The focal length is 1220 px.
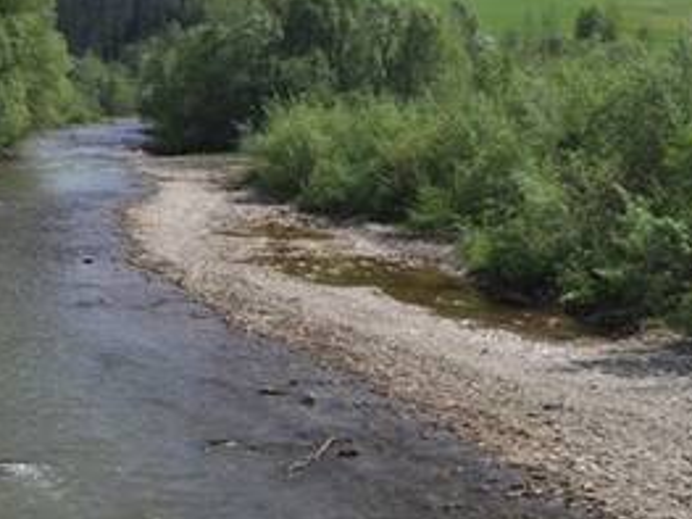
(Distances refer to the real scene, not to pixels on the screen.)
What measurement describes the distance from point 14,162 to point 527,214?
159ft

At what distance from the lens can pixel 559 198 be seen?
112ft

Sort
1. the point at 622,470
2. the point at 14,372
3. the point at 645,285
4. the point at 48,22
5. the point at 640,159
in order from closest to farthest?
the point at 622,470 → the point at 14,372 → the point at 645,285 → the point at 640,159 → the point at 48,22

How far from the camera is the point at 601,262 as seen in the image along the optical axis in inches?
1248

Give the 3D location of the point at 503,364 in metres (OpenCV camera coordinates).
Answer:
(3.30, 2.21, 25.39)

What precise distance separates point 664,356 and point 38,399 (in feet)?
42.9

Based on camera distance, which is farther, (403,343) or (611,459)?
(403,343)

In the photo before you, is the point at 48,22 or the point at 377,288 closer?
the point at 377,288

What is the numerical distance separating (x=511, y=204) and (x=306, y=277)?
23.3 ft

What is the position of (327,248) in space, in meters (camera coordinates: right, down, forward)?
(-0.66, -0.36, 43.66)

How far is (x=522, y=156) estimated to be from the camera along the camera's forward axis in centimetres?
4110

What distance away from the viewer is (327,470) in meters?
18.9

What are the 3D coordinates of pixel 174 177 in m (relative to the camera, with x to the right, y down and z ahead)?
(-9.95, -4.72, 71.21)

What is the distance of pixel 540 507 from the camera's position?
56.6 feet

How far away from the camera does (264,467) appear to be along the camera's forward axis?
748 inches

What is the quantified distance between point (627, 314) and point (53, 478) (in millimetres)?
16525

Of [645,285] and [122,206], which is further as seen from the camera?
[122,206]

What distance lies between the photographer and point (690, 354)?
86.2 feet

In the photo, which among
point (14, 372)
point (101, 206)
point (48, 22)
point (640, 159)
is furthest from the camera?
point (48, 22)

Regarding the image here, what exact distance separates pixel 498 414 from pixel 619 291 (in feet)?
33.1

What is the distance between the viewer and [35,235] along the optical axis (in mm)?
43941

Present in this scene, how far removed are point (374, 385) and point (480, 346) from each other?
408cm

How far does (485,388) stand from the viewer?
23.4 meters
